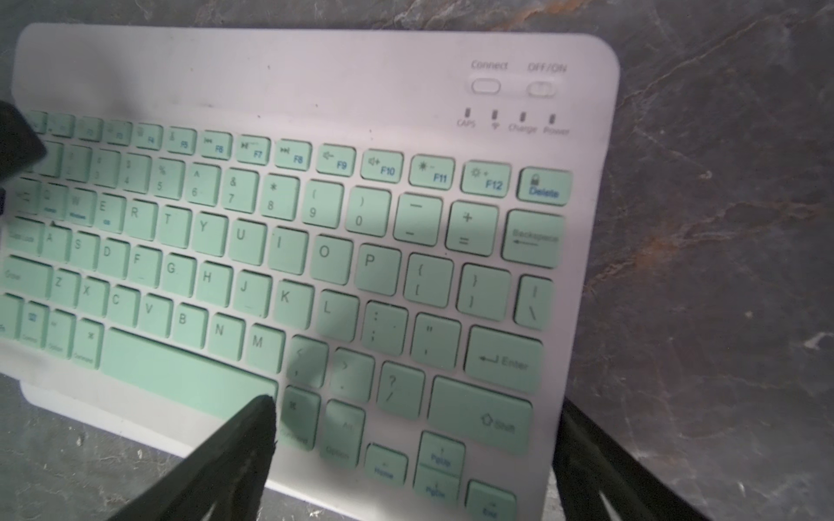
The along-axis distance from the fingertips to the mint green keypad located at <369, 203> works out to 3.5 cm.
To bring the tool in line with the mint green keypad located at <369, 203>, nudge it left.
